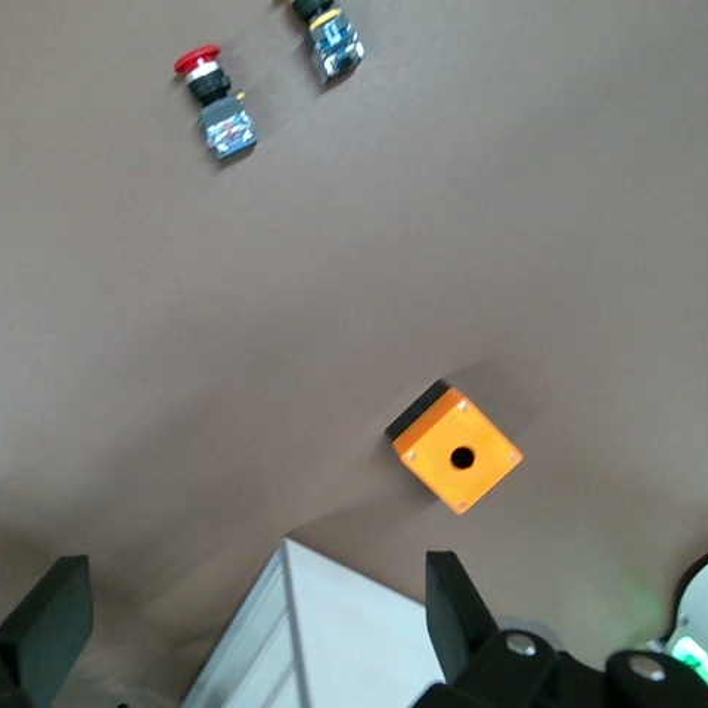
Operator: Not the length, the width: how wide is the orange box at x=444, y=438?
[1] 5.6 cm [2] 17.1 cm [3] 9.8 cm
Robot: [3]
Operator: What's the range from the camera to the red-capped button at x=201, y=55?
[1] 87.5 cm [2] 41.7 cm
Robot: [2]
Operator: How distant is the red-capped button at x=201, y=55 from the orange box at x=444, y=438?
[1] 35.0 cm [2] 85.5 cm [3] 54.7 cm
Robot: [1]
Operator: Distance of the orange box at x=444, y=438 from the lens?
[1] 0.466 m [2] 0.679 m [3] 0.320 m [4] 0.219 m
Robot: [1]
